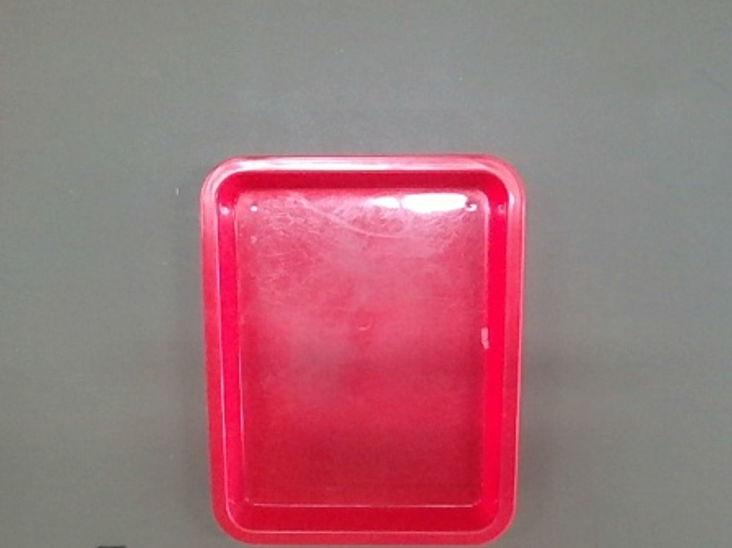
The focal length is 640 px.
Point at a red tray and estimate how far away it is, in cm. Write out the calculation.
Position in the image: (359, 365)
Endpoints: (362, 157), (362, 543)
Apparent size = 543 - 157 = 386 px
True size ≈ 33.3 cm
Distance = focal length · true size / apparent size = 640 · 33.3 / 386 = 55.2 cm
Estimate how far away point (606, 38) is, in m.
0.523
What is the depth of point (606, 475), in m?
0.575
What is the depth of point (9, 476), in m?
0.589
